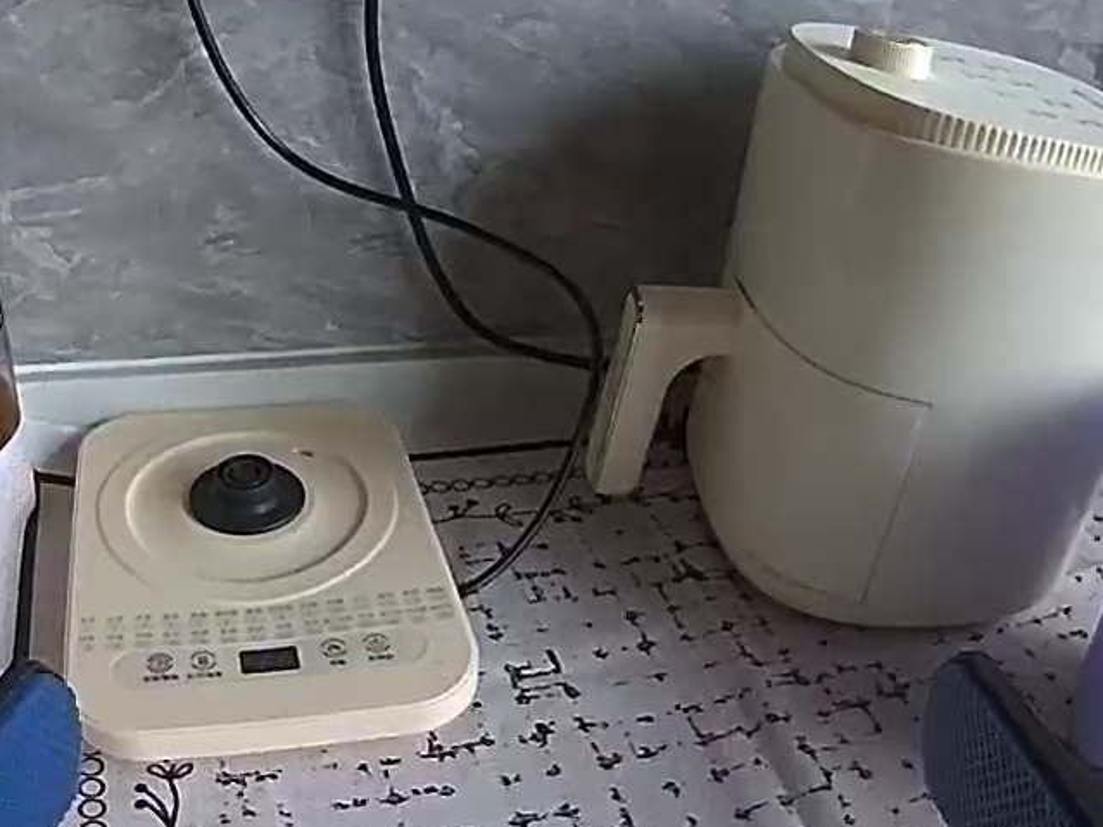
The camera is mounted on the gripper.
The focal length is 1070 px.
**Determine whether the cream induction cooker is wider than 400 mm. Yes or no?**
No.

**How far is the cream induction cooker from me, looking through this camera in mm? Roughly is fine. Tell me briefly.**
Close to 455 mm.

